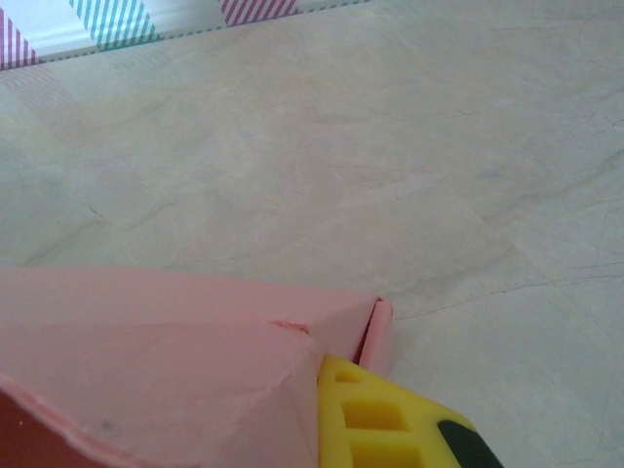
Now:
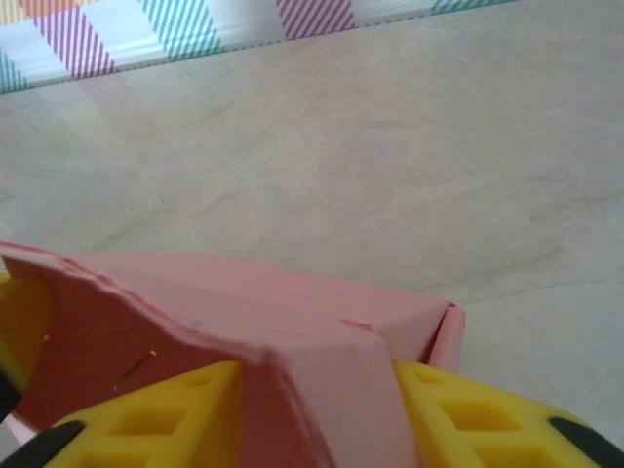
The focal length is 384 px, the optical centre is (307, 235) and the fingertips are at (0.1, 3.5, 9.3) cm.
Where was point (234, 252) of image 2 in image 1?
[174, 267]
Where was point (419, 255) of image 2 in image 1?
[371, 263]
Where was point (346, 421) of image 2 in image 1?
out of view
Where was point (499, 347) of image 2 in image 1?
[455, 360]
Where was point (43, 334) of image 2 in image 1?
out of view
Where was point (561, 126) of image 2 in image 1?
[509, 118]
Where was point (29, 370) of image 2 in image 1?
out of view
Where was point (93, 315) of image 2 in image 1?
out of view
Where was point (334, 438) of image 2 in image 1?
out of view
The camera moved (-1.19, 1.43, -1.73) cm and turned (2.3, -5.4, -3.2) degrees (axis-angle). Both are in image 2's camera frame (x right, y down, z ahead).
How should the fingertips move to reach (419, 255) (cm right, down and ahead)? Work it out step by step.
In image 1: (371, 263)
Lens distortion: small
Corrected for the turn = (371, 263) rotated by (-2.3, 5.4, 3.2) degrees = (407, 284)
Shift in y = 284 - 255 = 29 px
Pixels from centre = 284 - 235 = 49 px
Depth = (focal length × move down - pixels from centre × move ahead) / shift = (384 × 1.43 - 49 × (-1.73)) / 29 = (549.12 - (-84.77)) / 29 = 633.89 / 29 = 21.9 cm
Right of the camera = (x - centre x) × depth / focal length = (419 - 307) × 21.9 / 384 = 6.4 cm
Down from the camera = (y - centre y) × depth / focal length = (255 - 235) × 21.9 / 384 = 1.1 cm
From the fingertips = (right, down, depth) - fingertips = (6.4, 1.1, 21.9) - (0.1, 3.5, 9.3) = (6.3, -2.4, 12.6) cm
Between the fingers? no
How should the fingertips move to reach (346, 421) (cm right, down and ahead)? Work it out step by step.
In image 1: out of view, so can't triangulate
Depth by eye ≈ 8.4 cm
Right of the camera = (x - centre x) × depth / focal length = (346 - 307) × 8.4 / 384 = 0.9 cm
Down from the camera = (y - centre y) × depth / focal length = (421 - 235) × 8.4 / 384 = 4.1 cm
From the fingertips = (right, down, depth) - fingertips = (0.9, 4.1, 8.4) - (0.1, 3.5, 9.3) = (0.8, 0.6, -0.9) cm
Between the fingers? yes
